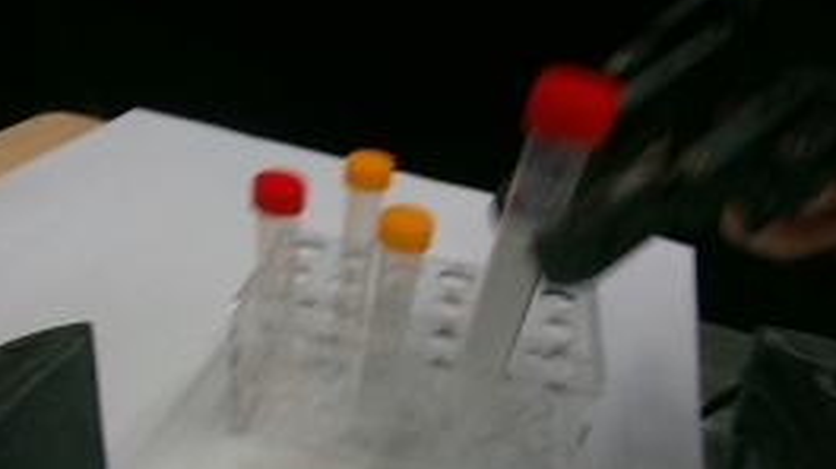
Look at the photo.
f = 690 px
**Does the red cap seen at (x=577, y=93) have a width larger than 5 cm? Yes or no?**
No

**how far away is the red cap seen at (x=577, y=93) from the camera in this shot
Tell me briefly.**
From the viewpoint of this photo, the red cap seen at (x=577, y=93) is 16.9 cm away.

